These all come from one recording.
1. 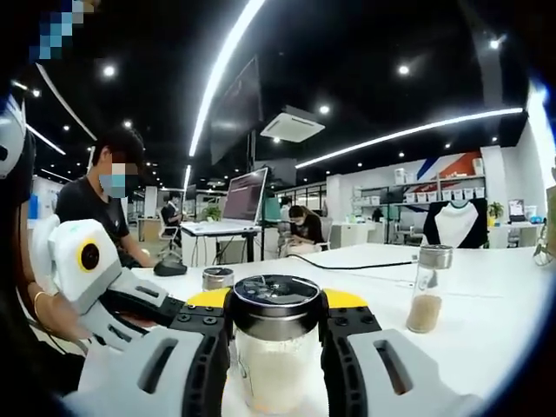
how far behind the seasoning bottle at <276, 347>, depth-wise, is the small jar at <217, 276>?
13.6 centimeters
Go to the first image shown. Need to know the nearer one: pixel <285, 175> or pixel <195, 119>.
Pixel <285, 175>
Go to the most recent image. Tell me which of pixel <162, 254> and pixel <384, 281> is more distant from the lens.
Pixel <162, 254>
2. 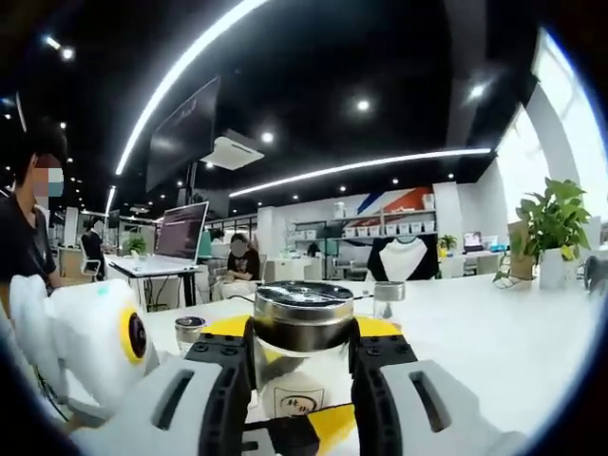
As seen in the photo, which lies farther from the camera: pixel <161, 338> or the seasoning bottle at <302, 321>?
Pixel <161, 338>
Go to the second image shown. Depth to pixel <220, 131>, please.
262.8 centimeters
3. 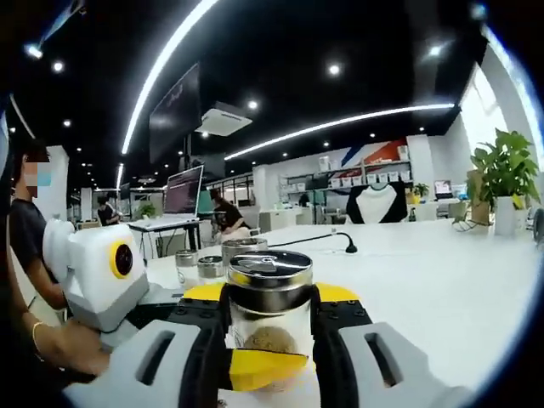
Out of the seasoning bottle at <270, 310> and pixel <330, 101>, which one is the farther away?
Pixel <330, 101>
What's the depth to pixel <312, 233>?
89.0 centimeters
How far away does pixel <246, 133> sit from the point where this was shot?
450.6 centimeters
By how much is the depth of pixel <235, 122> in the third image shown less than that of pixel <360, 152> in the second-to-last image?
63.3 centimeters
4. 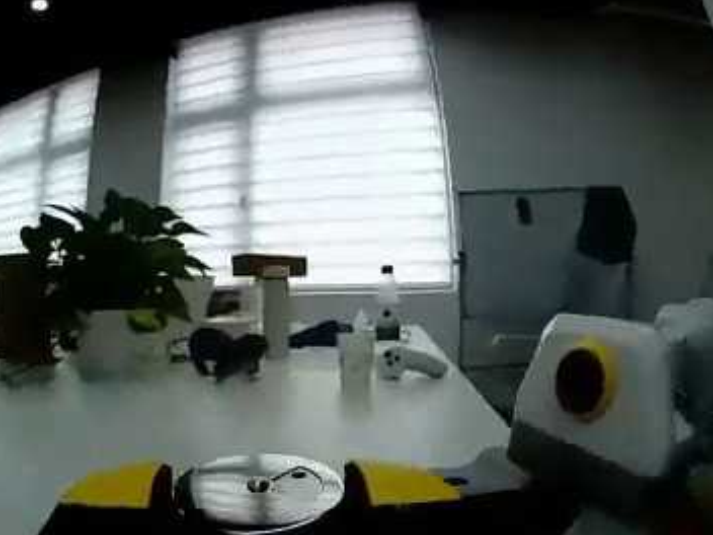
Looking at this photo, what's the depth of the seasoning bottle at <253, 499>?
8.8 centimeters
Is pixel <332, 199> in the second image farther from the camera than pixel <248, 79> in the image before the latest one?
Yes
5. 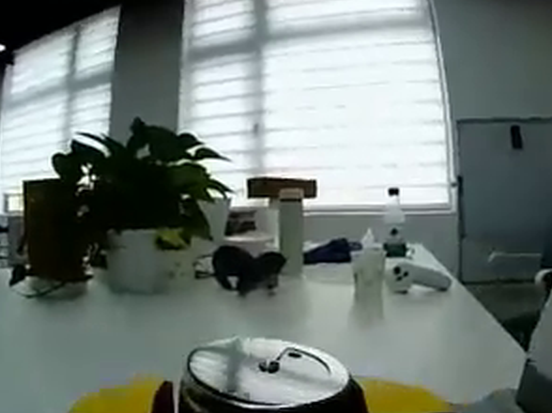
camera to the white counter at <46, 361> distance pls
36.5 centimeters
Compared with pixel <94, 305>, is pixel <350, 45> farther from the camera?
Yes
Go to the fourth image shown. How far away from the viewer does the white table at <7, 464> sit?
26.0 centimeters
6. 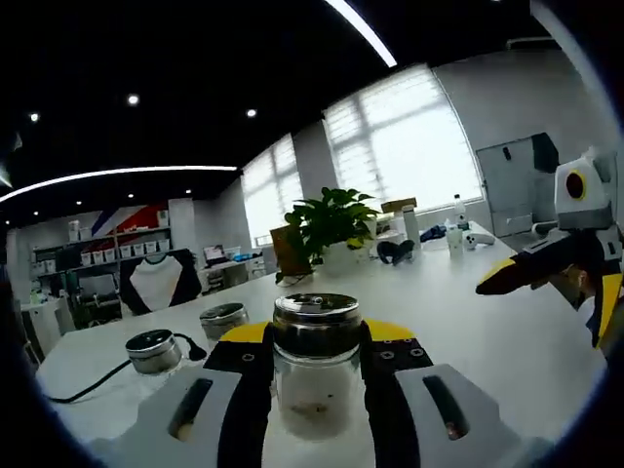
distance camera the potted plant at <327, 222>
83.2 centimeters
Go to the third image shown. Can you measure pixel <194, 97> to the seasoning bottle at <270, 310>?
79.6 centimeters
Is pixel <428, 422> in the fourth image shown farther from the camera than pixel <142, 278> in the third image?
Yes
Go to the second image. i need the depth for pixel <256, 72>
184.2 centimeters
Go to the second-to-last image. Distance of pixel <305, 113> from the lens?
236.3 centimeters
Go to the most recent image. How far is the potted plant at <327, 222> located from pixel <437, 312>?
58.7 centimeters
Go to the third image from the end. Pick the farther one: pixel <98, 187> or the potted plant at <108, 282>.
Pixel <98, 187>
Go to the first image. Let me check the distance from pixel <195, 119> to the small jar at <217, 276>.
390.1 centimeters
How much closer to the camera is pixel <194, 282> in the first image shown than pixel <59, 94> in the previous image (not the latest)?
270.6 centimeters
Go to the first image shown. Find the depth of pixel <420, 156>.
387.9 centimeters
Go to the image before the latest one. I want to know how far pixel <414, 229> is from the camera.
209.7 centimeters
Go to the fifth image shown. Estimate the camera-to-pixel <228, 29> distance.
254.2 centimeters
